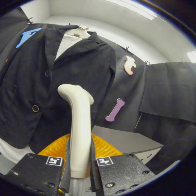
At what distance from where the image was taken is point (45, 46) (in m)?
0.213

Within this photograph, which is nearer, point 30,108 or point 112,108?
point 30,108

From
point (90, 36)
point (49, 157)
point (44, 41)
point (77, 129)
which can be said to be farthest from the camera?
point (90, 36)

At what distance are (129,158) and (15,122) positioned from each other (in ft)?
0.945

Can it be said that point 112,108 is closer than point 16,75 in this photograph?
No

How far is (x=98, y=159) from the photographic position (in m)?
0.062

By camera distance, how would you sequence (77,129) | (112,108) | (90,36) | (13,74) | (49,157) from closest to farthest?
1. (49,157)
2. (77,129)
3. (13,74)
4. (90,36)
5. (112,108)

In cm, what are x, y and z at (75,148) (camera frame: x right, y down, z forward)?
(-2.5, 7.2, 9.1)

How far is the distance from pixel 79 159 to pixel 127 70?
3.440 feet

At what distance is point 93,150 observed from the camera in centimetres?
8.5

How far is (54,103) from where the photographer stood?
229 millimetres

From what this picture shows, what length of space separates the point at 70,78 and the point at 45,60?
0.109 metres

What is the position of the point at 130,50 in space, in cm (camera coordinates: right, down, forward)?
(50.1, -77.0, 101.0)

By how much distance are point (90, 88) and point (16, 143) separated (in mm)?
322

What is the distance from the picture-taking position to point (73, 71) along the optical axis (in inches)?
10.05

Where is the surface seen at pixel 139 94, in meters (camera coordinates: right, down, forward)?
(0.548, -0.051, 1.047)

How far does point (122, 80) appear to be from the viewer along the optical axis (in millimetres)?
946

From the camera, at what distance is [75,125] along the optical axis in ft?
0.383

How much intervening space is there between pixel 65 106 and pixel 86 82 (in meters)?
0.111

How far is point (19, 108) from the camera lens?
17.7cm

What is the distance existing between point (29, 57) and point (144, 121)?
122.0 centimetres

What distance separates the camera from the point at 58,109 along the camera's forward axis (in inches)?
9.29

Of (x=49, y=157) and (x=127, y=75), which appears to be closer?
(x=49, y=157)
